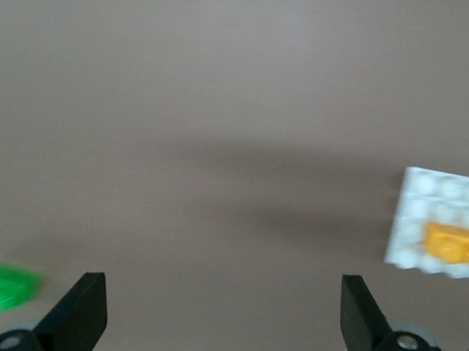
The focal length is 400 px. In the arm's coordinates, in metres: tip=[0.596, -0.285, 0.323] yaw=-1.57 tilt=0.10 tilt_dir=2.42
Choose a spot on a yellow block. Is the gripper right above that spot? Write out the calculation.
Yellow block: at (455, 244)
Going straight down, the gripper lands at: (260, 138)
Error right in the image ≈ 0.217 m
Error up in the image ≈ -0.110 m
Image right, in the arm's axes = (cos(yaw), sin(yaw)) = (cos(-1.57), sin(-1.57)) = (0.001, -1.000)
Image up, in the arm's axes = (-sin(yaw), cos(yaw)) = (1.000, 0.001)
Move = error right × image right + error up × image up = 0.217 × (0.001, -1.000) + (-0.110) × (1.000, 0.001) = (-0.110, -0.217) m
Goal = tip + move = (0.596, -0.285) + (-0.110, -0.217) = (0.486, -0.502) m
Distance to move = √((-0.110)² + (-0.217)²) = 0.243 m
Lined up (within 0.02 m)? 0.243 ≥ 0.02, so no
